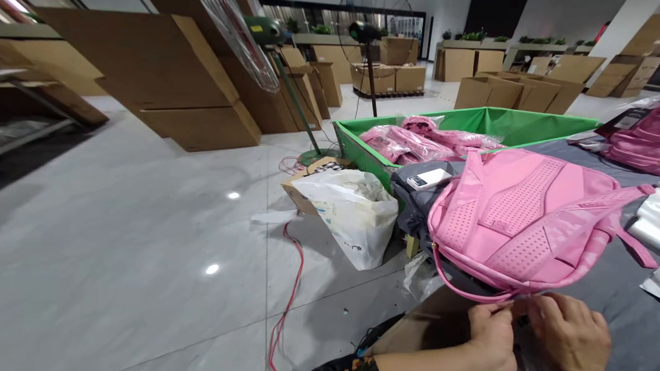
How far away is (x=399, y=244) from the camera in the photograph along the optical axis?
1.10 m

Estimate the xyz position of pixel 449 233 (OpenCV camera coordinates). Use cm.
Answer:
(20.4, 11.3, 29.9)

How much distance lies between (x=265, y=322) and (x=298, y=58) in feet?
16.49

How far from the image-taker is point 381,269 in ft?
3.33

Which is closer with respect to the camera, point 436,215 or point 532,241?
point 532,241

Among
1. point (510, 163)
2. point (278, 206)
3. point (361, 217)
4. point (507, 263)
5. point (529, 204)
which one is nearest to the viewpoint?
point (507, 263)

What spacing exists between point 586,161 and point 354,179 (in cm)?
101.9

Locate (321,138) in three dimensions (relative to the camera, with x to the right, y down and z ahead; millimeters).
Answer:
(-72, -634, 2224)

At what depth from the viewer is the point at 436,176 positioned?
566 millimetres

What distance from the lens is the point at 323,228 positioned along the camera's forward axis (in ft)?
4.67

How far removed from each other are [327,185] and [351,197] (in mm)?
125

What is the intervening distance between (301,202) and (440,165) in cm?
105.1

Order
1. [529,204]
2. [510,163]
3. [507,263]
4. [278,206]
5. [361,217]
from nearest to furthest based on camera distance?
1. [507,263]
2. [529,204]
3. [510,163]
4. [361,217]
5. [278,206]

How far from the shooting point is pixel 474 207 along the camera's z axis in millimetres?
322

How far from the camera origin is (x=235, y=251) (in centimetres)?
143.1

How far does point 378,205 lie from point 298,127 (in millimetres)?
2460

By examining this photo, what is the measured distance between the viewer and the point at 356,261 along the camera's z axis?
3.293 ft

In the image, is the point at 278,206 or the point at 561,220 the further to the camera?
the point at 278,206

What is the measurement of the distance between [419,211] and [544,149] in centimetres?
77.3

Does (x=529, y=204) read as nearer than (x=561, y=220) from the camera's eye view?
No

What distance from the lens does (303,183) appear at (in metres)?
0.92

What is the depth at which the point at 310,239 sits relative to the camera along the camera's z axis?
4.471ft

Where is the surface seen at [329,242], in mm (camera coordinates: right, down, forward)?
(-7, 477, 1289)
